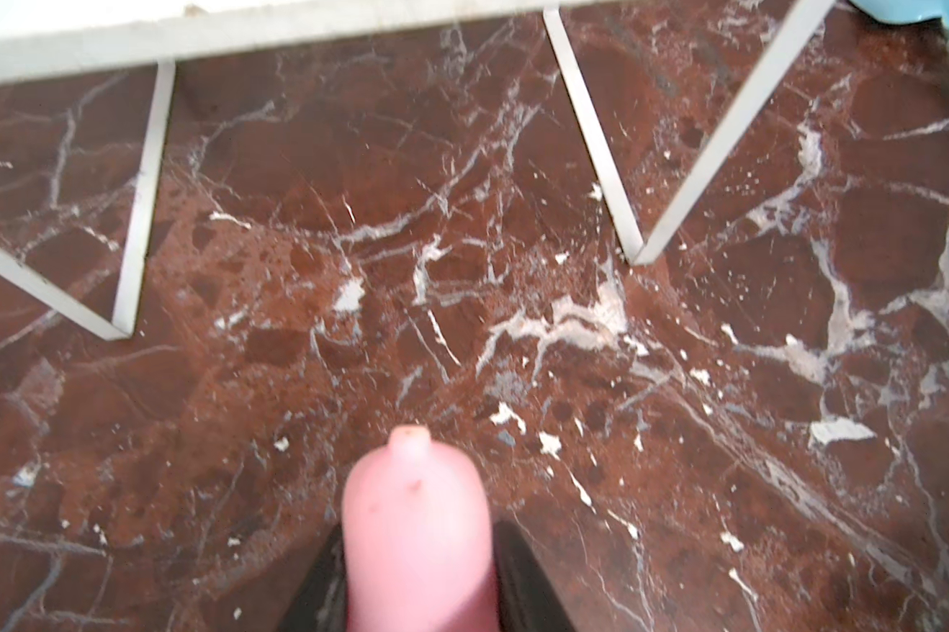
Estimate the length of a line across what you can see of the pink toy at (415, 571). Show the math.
Physical span ≈ 2.5 cm
Edges: (345, 565), (496, 578)
Apparent span = √((496 − 345)² + (578 − 565)²) = 152 px
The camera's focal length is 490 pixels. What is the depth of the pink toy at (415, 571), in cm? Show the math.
Distance from the camera = focal length × physical span ÷ apparent span = 490 × 2.5 ÷ 152 = 8.1 cm
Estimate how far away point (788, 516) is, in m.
0.210
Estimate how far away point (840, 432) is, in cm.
22.3
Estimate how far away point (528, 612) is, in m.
0.069
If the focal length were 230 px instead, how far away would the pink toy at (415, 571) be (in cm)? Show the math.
Distance from the camera = focal length × physical span ÷ apparent span = 230 × 2.5 ÷ 152 = 3.8 cm
